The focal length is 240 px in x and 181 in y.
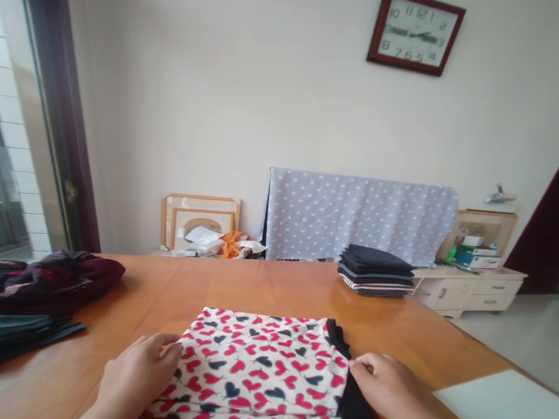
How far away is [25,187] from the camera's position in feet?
4.271

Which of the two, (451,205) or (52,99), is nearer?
(52,99)

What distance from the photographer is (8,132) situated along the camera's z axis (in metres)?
1.255

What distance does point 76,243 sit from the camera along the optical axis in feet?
4.386

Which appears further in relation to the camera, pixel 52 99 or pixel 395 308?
pixel 52 99

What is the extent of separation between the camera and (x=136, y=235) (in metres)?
1.648

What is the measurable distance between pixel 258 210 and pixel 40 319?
4.086 ft

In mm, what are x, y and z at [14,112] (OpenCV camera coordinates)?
(-1175, -557, 1216)

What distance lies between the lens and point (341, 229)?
1615 mm

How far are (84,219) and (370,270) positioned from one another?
1.490 metres

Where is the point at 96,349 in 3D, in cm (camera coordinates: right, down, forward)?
(-32.9, 33.4, 39.2)

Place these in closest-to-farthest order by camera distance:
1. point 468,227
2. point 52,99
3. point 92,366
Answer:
point 92,366, point 52,99, point 468,227

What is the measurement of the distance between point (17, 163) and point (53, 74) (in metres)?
0.572

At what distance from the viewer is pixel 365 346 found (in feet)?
1.472

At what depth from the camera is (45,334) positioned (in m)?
0.407

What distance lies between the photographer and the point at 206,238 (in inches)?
60.62

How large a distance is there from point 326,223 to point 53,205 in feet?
4.919

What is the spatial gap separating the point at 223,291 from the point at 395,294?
1.701 ft

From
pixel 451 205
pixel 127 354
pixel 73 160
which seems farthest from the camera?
pixel 451 205

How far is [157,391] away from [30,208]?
1622mm

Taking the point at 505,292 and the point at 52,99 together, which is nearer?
the point at 52,99

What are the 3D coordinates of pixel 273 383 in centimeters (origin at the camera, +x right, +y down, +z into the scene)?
(-0.8, 35.1, 31.8)

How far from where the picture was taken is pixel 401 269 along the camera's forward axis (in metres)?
0.696
